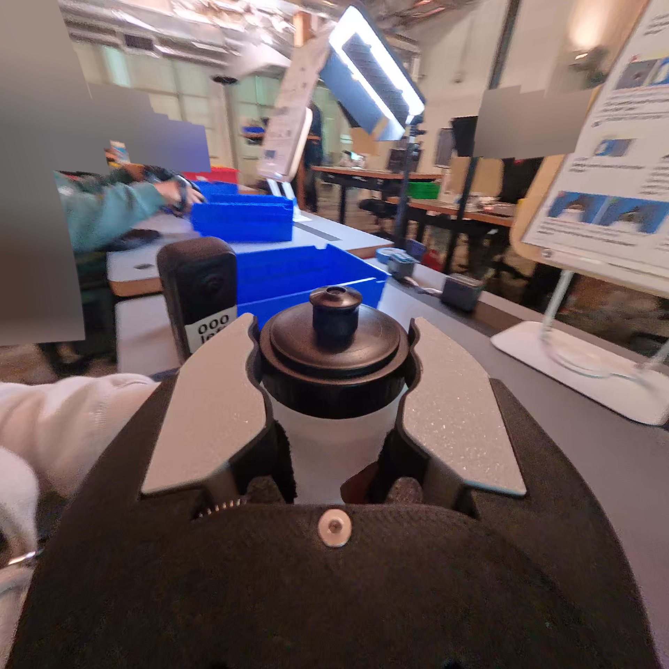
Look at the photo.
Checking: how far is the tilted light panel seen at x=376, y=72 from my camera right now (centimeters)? 68 cm
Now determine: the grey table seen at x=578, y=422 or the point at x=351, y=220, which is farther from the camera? the point at x=351, y=220
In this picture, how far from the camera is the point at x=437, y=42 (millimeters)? 4420 mm
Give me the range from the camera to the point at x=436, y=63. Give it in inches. 178 in
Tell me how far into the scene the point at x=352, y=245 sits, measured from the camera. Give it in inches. 34 in
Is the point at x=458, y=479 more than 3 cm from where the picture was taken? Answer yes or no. yes
